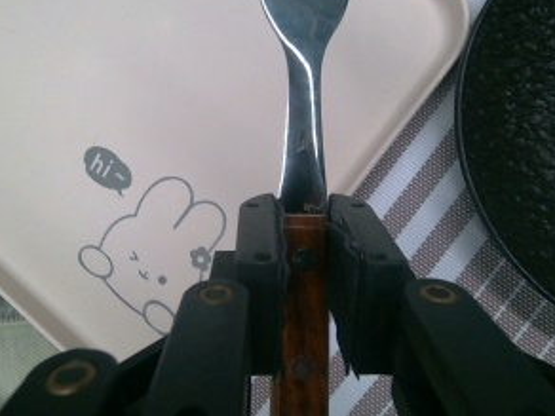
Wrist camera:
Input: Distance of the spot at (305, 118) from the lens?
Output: 3.7 inches
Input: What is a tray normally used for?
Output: A tray is normally used for carrying or serving food and drinks.
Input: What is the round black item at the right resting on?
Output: On the striped mat.
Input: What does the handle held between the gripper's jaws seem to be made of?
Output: It seems to be made of brown wood.
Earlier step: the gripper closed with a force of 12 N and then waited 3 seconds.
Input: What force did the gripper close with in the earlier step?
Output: The gripper closed with a force of 12 N.
